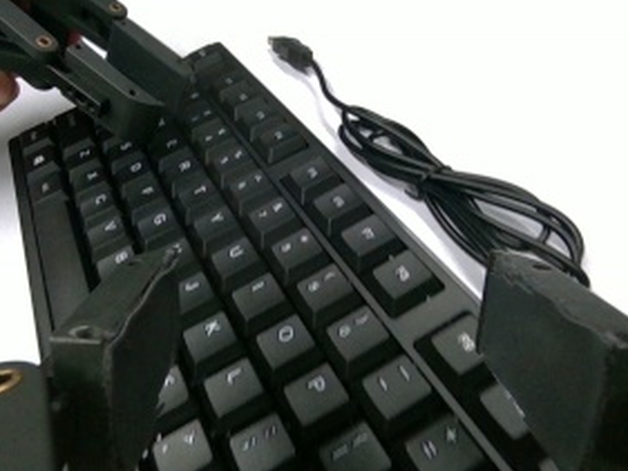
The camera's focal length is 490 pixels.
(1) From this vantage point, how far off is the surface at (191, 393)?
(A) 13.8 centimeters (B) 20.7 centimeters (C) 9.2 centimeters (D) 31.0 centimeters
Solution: (A)
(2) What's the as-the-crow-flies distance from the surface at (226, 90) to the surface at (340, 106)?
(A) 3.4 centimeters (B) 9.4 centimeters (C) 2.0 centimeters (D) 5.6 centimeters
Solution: (D)
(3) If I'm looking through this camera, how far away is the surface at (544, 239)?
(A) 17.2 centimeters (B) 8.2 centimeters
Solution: (A)
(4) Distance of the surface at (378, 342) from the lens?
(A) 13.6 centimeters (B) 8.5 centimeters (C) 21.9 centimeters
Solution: (A)
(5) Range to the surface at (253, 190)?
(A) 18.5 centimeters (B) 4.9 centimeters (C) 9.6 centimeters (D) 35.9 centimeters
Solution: (A)
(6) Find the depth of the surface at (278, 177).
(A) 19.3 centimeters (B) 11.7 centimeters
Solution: (A)
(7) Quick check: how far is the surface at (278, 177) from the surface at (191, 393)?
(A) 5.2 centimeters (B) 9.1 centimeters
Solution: (B)
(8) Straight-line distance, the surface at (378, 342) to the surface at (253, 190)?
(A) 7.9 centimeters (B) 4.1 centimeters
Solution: (A)
